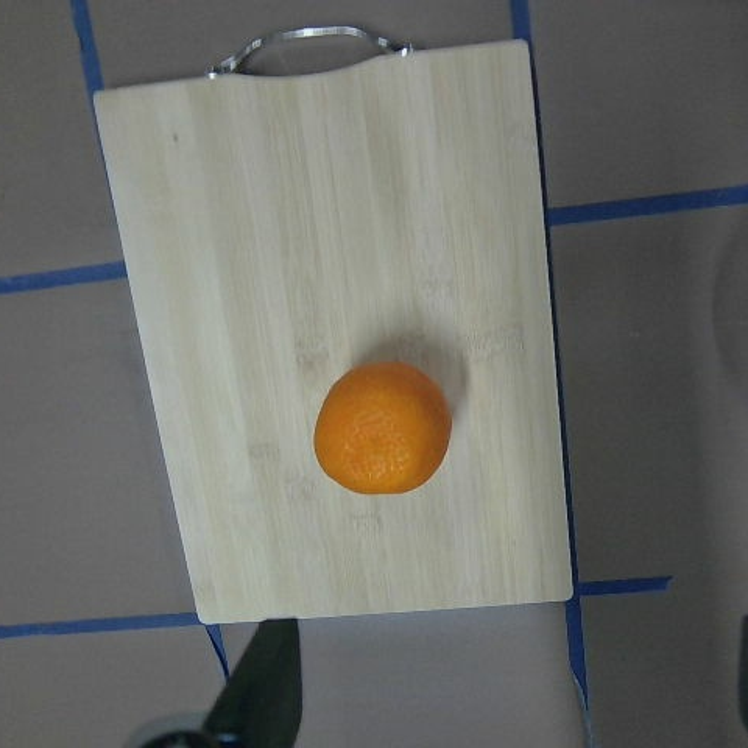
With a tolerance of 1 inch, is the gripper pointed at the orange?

no

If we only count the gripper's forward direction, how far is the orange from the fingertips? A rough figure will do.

About 8 inches.

